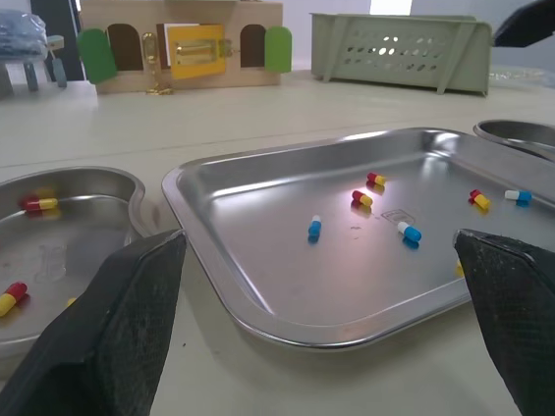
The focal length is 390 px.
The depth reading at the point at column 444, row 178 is 34 centimetres.
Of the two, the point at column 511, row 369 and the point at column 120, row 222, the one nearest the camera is the point at column 511, row 369.
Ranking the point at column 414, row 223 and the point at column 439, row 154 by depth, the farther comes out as the point at column 439, row 154.
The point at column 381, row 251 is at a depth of 24 centimetres.
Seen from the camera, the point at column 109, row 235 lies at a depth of 25 centimetres.
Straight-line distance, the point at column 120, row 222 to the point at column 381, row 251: 17 centimetres.
